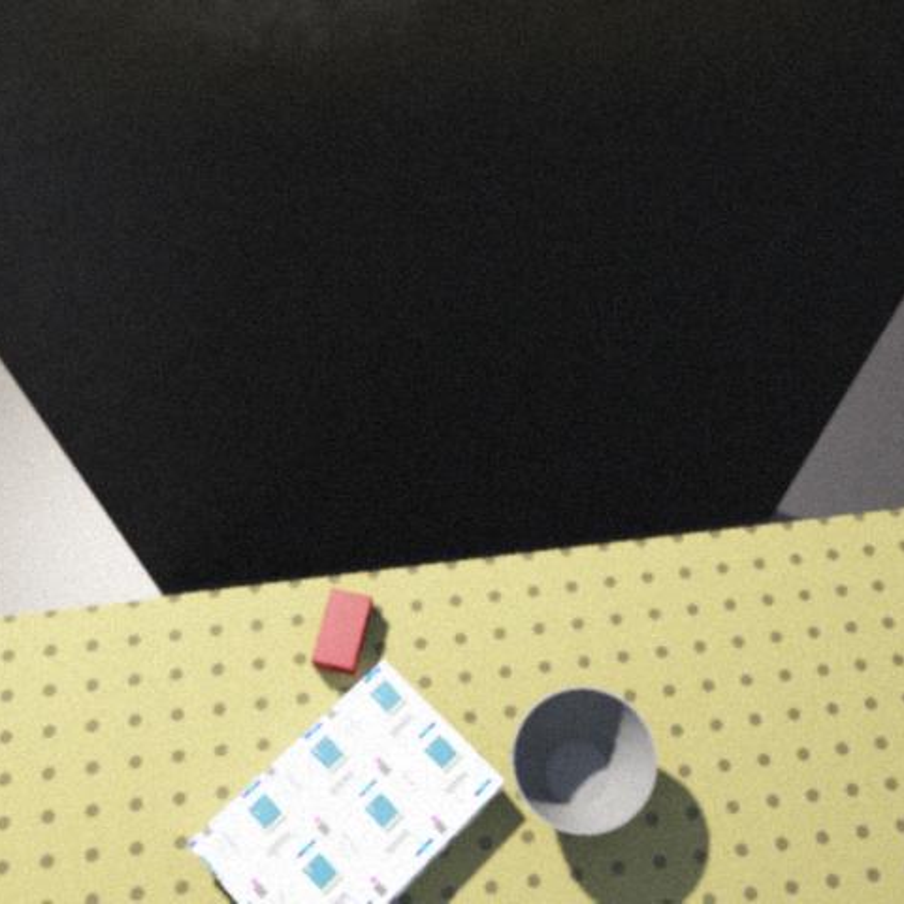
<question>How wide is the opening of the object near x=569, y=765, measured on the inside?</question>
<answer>Approximately 105mm</answer>
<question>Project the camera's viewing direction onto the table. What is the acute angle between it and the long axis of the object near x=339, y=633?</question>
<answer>Approximately 14°</answer>
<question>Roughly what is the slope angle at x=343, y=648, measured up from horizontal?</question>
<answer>Approximately 0°</answer>
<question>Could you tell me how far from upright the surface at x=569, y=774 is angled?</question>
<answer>Approximately 90°</answer>
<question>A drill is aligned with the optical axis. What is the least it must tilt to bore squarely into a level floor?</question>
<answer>Approximately 25°</answer>
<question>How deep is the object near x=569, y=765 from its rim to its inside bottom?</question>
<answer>Approximately 55mm</answer>
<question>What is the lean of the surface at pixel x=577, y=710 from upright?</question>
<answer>Approximately 28°</answer>
